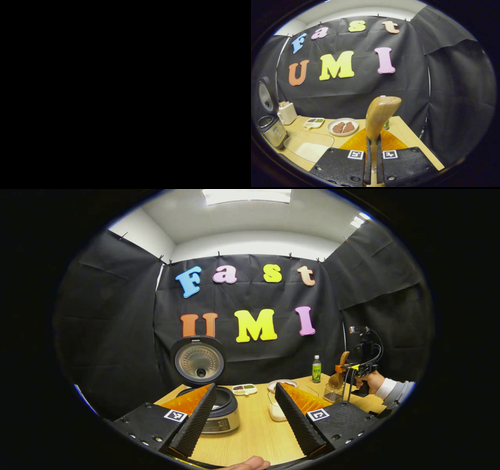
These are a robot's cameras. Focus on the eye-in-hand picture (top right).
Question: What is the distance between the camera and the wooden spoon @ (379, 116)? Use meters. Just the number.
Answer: 0.089

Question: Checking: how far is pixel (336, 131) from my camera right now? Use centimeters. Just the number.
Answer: 39.5

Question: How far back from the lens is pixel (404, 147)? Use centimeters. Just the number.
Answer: 7.5

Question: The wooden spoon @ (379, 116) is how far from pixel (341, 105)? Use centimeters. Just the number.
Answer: 70.7

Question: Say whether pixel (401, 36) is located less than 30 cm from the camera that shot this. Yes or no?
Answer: no

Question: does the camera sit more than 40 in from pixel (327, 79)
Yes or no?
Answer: no

